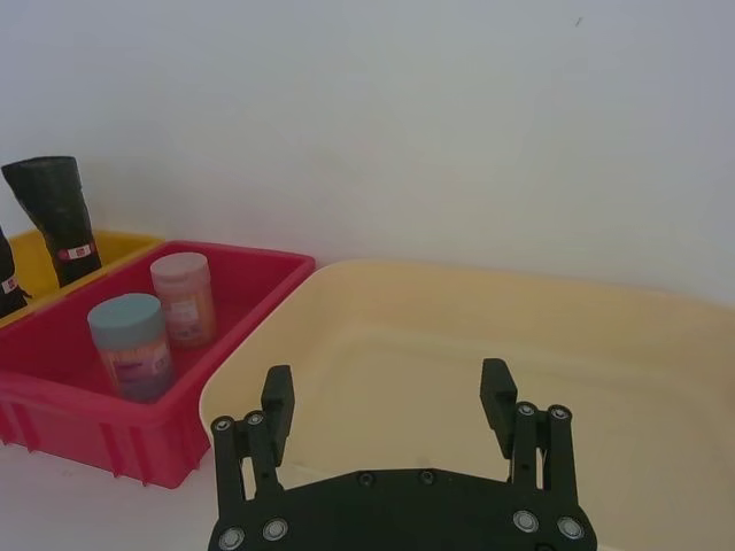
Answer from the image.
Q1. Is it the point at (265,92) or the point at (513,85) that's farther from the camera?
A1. the point at (265,92)

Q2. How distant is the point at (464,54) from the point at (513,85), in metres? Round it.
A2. 0.05 meters

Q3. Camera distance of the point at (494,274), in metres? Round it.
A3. 0.39 meters

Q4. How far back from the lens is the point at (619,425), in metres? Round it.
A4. 0.32 meters

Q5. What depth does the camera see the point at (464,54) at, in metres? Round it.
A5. 0.35 meters

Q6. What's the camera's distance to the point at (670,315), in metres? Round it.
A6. 0.36 meters

